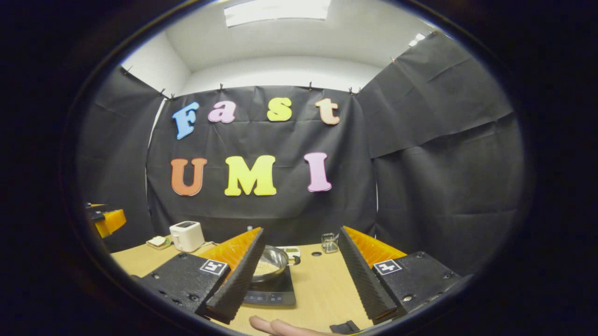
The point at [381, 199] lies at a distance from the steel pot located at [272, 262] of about 85.5 cm.
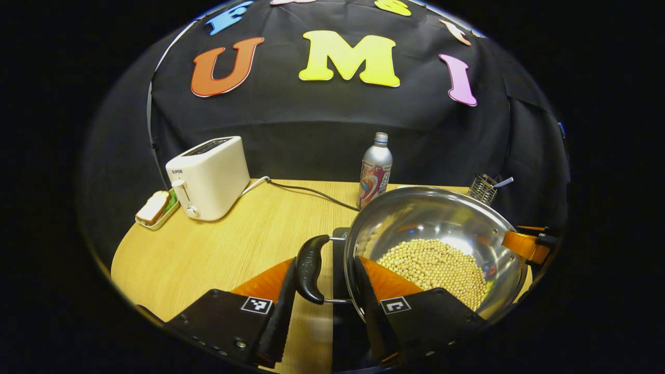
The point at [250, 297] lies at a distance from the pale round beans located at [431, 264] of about 21.4 cm.
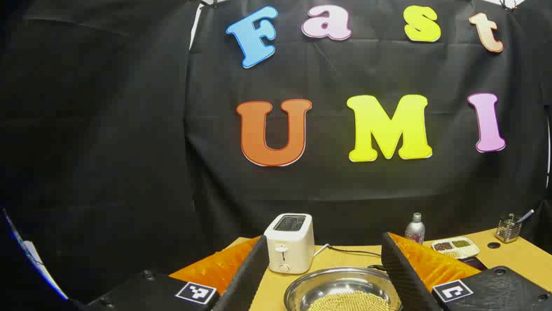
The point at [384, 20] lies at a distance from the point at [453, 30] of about 38.6 cm.
